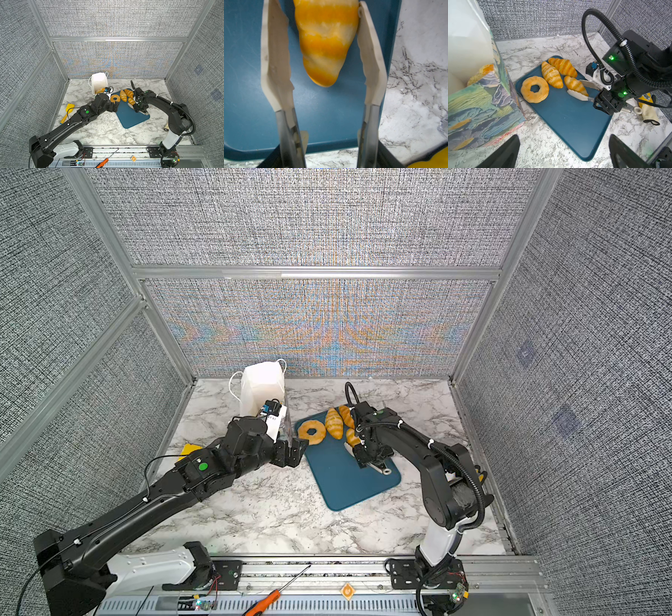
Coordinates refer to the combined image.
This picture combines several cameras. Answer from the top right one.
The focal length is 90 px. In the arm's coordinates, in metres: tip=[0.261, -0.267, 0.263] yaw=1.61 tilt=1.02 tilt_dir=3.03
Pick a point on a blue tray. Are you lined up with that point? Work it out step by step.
Blue tray: at (570, 116)
Going straight down, the gripper lands at: (543, 144)
Gap right in the image ≈ 0.093 m
Gap up in the image ≈ 0.087 m
Image right, in the arm's axes = (cos(yaw), sin(yaw)) = (cos(1.61), sin(1.61)) = (-0.039, 0.999)
Image up, in the arm's axes = (-sin(yaw), cos(yaw)) = (-0.999, -0.039)
Move = gap right × image right + gap up × image up = 0.093 × (-0.039, 0.999) + 0.087 × (-0.999, -0.039) = (-0.091, 0.090) m
Goal = tip + move = (0.261, -0.267) + (-0.091, 0.090) = (0.170, -0.177) m
Length of the move = √((-0.091)² + 0.090²) = 0.128 m
Lined up (within 0.02 m)? 0.128 ≥ 0.02, so no
